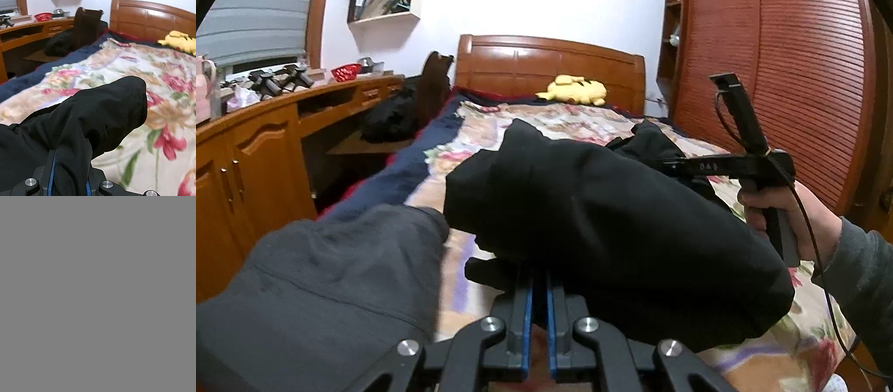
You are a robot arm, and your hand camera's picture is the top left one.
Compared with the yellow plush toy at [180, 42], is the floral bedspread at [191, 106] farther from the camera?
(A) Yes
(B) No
B
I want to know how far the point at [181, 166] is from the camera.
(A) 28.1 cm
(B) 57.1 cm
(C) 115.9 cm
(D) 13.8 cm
A
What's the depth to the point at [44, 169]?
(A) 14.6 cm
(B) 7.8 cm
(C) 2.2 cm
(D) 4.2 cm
B
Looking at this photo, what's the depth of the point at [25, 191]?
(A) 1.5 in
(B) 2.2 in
B
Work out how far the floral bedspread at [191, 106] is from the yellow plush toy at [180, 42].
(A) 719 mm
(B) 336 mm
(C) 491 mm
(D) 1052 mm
D
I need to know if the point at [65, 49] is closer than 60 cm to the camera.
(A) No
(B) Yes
A
